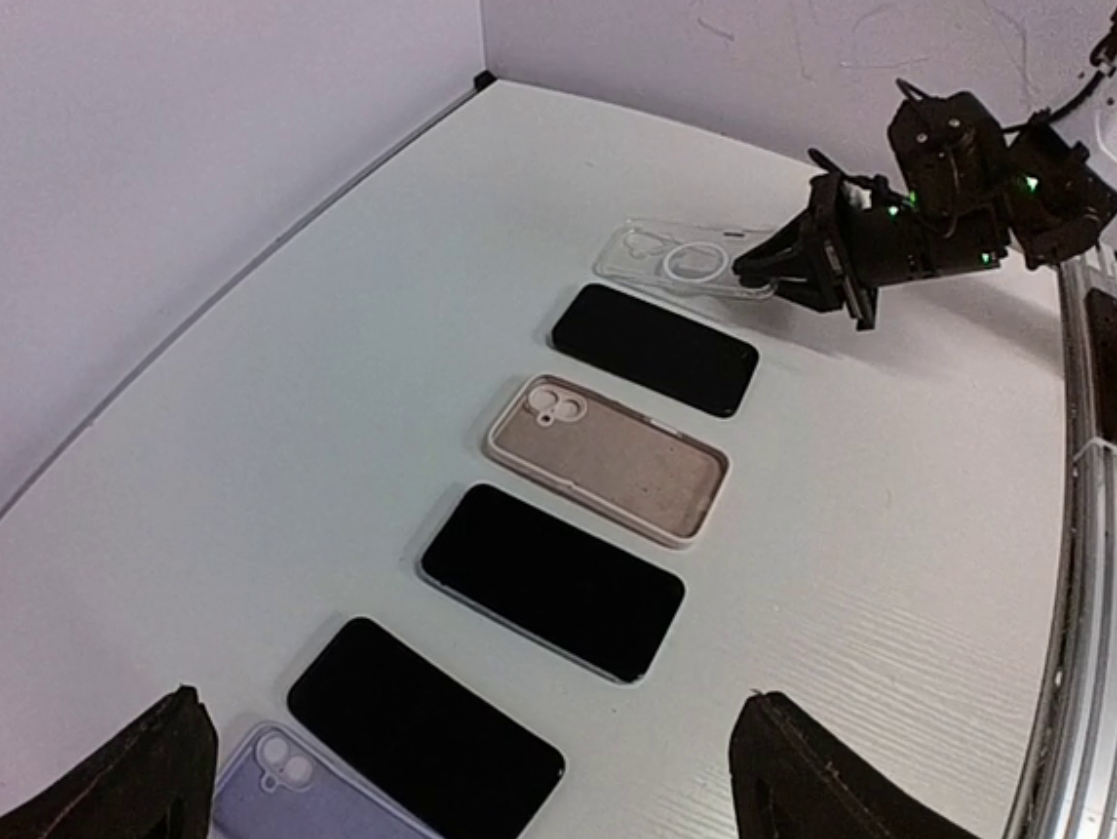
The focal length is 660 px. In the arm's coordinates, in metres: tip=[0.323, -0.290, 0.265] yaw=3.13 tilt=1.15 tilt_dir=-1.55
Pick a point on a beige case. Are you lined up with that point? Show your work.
Beige case: pixel (564, 436)
Spot straight below the gripper: (521, 834)
Gap right in the picture ≈ 0.037 m
Gap up in the picture ≈ 0.245 m
Picture right, in the arm's axes = (cos(yaw), sin(yaw)) = (cos(3.13), sin(3.13)) = (-1.000, 0.012)
Picture up, in the arm's axes = (-sin(yaw), cos(yaw)) = (-0.012, -1.000)
Move = gap right * picture right + gap up * picture up = 0.037 * (-1.000, 0.012) + 0.245 * (-0.012, -1.000) = (-0.040, -0.245) m
Target = tip + move = (0.323, -0.290) + (-0.040, -0.245) = (0.283, -0.535) m
Distance to move = sqrt((-0.040)^2 + (-0.245)^2) = 0.248 m
Lined up (within 0.02 m)? 0.248 >= 0.02, so no
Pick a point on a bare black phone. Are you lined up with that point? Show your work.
Bare black phone: pixel (546, 578)
Spot straight below the gripper: (521, 834)
Gap right in the picture ≈ 0.019 m
Gap up in the picture ≈ 0.143 m
Picture right, in the arm's axes = (cos(yaw), sin(yaw)) = (cos(3.13), sin(3.13)) = (-1.000, 0.012)
Picture up, in the arm's axes = (-sin(yaw), cos(yaw)) = (-0.012, -1.000)
Move = gap right * picture right + gap up * picture up = 0.019 * (-1.000, 0.012) + 0.143 * (-0.012, -1.000) = (-0.021, -0.143) m
Target = tip + move = (0.323, -0.290) + (-0.021, -0.143) = (0.302, -0.433) m
Distance to move = sqrt((-0.021)^2 + (-0.143)^2) = 0.145 m
Lined up (within 0.02 m)? 0.145 >= 0.02, so no
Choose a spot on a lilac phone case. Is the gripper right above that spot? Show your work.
Lilac phone case: pixel (291, 812)
Spot straight below the gripper: (521, 834)
Gap right in the picture ≈ -0.121 m
Gap up in the picture ≈ 0.008 m
Picture right, in the arm's axes = (cos(yaw), sin(yaw)) = (cos(3.13), sin(3.13)) = (-1.000, 0.012)
Picture up, in the arm's axes = (-sin(yaw), cos(yaw)) = (-0.012, -1.000)
Move = gap right * picture right + gap up * picture up = -0.121 * (-1.000, 0.012) + 0.008 * (-0.012, -1.000) = (0.121, -0.009) m
Target = tip + move = (0.323, -0.290) + (0.121, -0.009) = (0.444, -0.299) m
Distance to move = sqrt(0.121^2 + (-0.009)^2) = 0.121 m
Lined up (within 0.02 m)? 0.121 >= 0.02, so no
